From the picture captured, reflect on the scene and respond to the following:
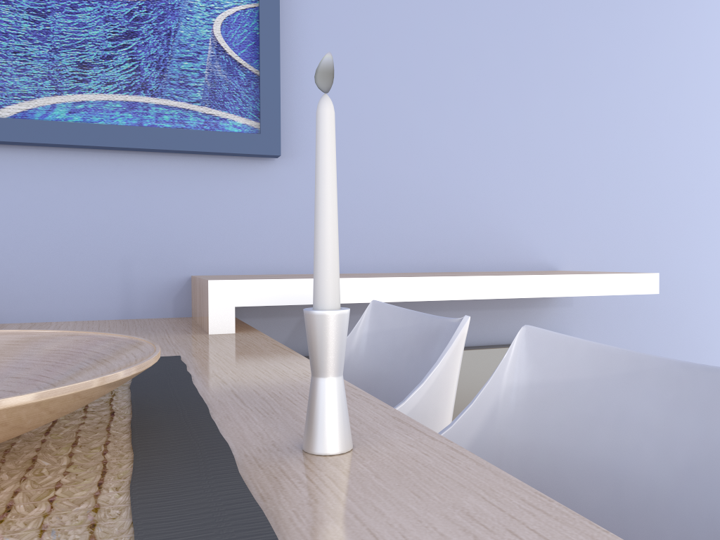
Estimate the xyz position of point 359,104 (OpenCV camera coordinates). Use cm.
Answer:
(0, -53, 200)

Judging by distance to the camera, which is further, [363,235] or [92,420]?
[363,235]

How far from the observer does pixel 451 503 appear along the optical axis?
424mm

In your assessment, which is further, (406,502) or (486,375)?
(486,375)

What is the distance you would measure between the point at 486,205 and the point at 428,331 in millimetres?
1006

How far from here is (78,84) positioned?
1.66 metres

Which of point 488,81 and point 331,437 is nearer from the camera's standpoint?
point 331,437

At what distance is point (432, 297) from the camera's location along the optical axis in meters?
1.59

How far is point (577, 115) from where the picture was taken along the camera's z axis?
229 centimetres

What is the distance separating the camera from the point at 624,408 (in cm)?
74

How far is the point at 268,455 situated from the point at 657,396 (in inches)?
17.8

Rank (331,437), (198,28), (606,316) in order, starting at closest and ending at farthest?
(331,437) < (198,28) < (606,316)

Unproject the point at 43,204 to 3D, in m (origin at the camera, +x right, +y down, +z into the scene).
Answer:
(-0.86, -0.18, 1.70)

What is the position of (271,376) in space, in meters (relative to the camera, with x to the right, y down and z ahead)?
(-0.13, 0.15, 0.89)

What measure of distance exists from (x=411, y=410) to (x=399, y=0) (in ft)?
5.02

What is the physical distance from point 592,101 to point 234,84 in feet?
4.35

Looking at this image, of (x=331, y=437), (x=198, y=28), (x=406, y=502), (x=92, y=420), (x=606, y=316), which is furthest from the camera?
(x=606, y=316)

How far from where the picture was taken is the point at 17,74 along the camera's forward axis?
5.29ft

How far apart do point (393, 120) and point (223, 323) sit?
0.97 meters

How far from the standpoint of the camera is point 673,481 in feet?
2.18

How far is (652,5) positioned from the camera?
240 centimetres

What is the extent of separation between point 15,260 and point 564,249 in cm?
178

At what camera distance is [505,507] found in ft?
1.37
